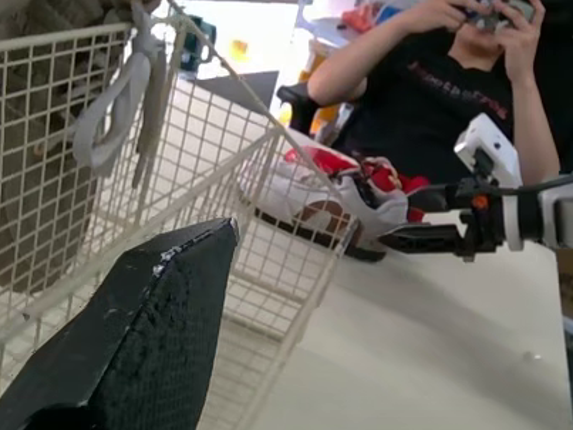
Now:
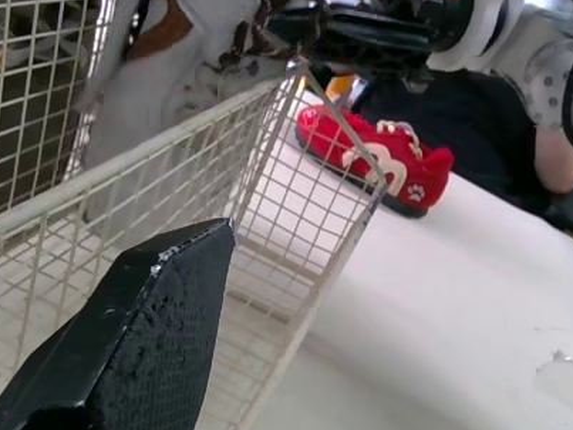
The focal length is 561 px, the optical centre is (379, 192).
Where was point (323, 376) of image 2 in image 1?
[314, 386]
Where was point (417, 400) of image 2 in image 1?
[398, 402]
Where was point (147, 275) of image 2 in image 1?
on the gripper
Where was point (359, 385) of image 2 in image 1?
[346, 392]
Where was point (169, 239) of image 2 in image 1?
on the gripper
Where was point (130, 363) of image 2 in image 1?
on the gripper
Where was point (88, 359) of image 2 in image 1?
on the gripper
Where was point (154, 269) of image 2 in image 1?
on the gripper
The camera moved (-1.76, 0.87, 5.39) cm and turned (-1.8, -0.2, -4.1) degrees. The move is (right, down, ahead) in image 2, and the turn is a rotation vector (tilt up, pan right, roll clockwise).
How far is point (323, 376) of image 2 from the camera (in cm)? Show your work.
Same point in image 1: (314, 386)
Lens distortion: small
With the camera's turn undone = (314, 386) rotated by (1.8, 0.2, 4.1) degrees = (304, 361)
Shift in x = 304 - 323 = -19 px
Pixels from centre = 304 - 379 = -75 px
Depth = (focal length · move right - pixels from centre · move ahead) / shift = (561 · (-1.76) - (-75) · 5.39) / (-19) = (-987.36 - (-404.25)) / (-19) = -583.11 / (-19) = 30.7 cm
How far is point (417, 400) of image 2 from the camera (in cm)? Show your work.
Same point in image 1: (398, 402)
Lens distortion: small
With the camera's turn undone = (398, 402) rotated by (1.8, 0.2, 4.1) degrees = (385, 383)
Shift in x = 385 - 417 = -32 px
Pixels from centre = 385 - 379 = 6 px
Depth = (focal length · move right - pixels from centre · move ahead) / shift = (561 · (-1.76) - 6 · 5.39) / (-32) = (-987.36 - 32.34) / (-32) = -1019.7 / (-32) = 31.9 cm
